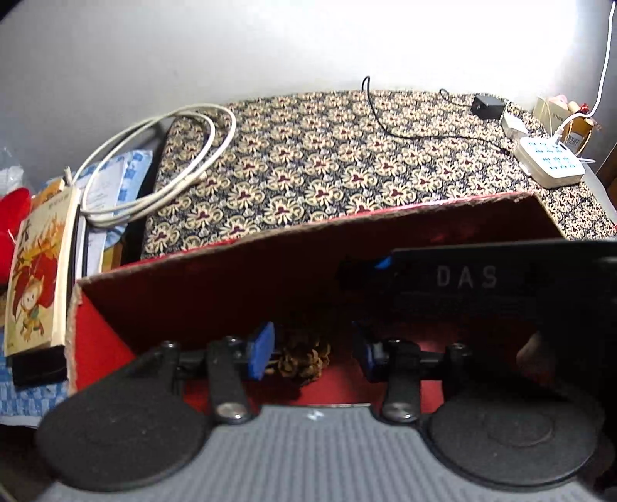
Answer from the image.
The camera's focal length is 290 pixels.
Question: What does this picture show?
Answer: A black gripper with blue-tipped fingers reaches into an open box with a red interior, with a patterned cloth, cables, a white power strip and a book around it.

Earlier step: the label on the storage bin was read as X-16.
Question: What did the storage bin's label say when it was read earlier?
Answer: X-16

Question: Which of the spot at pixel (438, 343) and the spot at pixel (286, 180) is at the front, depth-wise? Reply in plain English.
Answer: Checking the spot at pixel (438, 343) against the spot at pixel (286, 180), the one with less depth is the spot at pixel (438, 343).

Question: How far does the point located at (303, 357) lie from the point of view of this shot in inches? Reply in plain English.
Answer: From the viewpoint of this photo, the point located at (303, 357) is 7.0 in away.

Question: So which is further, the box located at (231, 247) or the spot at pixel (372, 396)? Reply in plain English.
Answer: Ranking the box located at (231, 247) and the spot at pixel (372, 396) by depth, the farther comes out as the spot at pixel (372, 396).

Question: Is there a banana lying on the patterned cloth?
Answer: No, there isn't.

